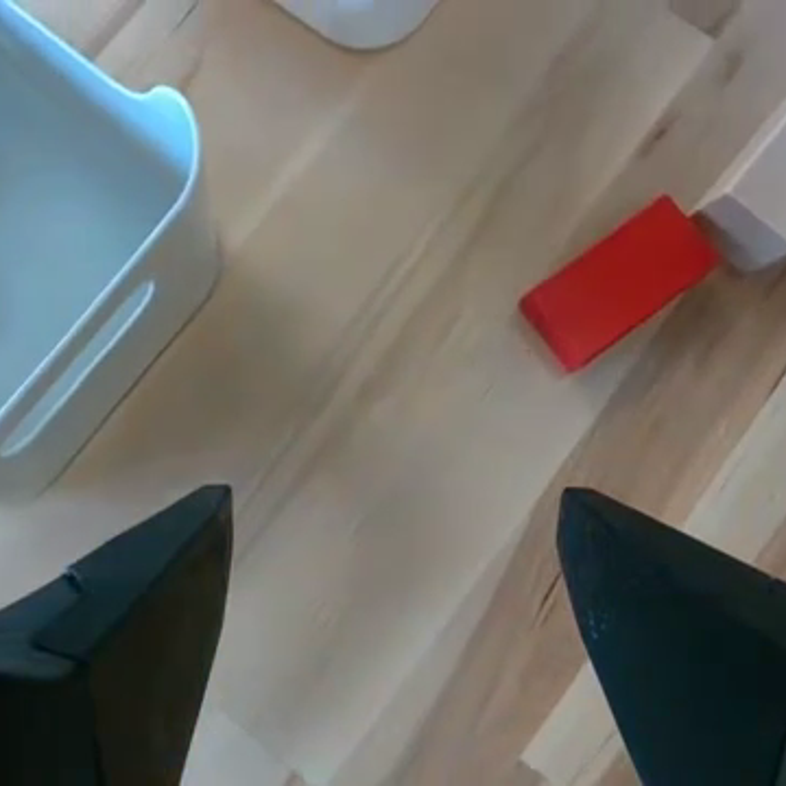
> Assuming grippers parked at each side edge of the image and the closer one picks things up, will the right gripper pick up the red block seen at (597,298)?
Yes
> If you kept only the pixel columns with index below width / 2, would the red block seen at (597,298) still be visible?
No
